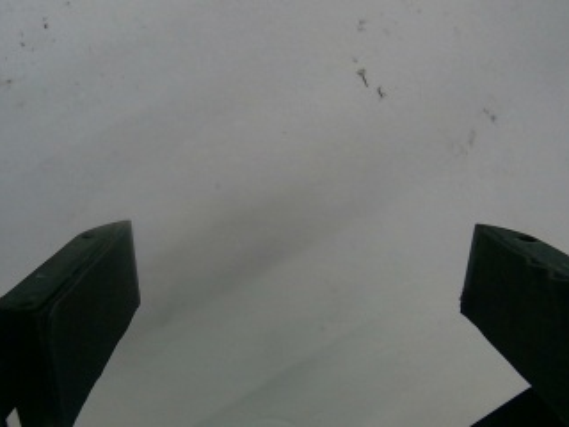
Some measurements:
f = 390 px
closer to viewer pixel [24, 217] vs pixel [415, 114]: Pixel [24, 217]
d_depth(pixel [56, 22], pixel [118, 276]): 5.2 cm
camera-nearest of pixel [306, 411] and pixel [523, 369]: Pixel [523, 369]
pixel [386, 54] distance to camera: 16.4 cm
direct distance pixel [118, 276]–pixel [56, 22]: 11.0 cm
